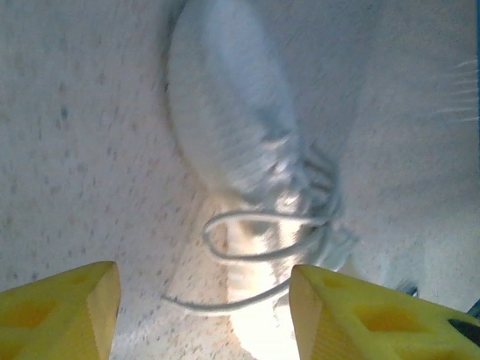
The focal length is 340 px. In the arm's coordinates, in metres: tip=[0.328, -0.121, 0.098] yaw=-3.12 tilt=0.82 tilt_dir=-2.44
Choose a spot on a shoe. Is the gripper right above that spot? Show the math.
Shoe: at (232, 109)
Spot straight below the gripper: (79, 226)
Error right in the picture: about 0.068 m
Error up in the picture: about 0.061 m
Picture right, in the arm's axes = (cos(yaw), sin(yaw)) = (cos(-3.12), sin(-3.12)) = (-1.000, -0.022)
Picture up, in the arm's axes = (-sin(yaw), cos(yaw)) = (0.022, -1.000)
Move = error right * picture right + error up * picture up = 0.068 * (-1.000, -0.022) + 0.061 * (0.022, -1.000) = (-0.067, -0.062) m
Target = tip + move = (0.328, -0.121) + (-0.067, -0.062) = (0.261, -0.183) m
Length of the move = sqrt((-0.067)^2 + (-0.062)^2) = 0.091 m
Lined up (within 0.02 m)? 0.091 >= 0.02, so no
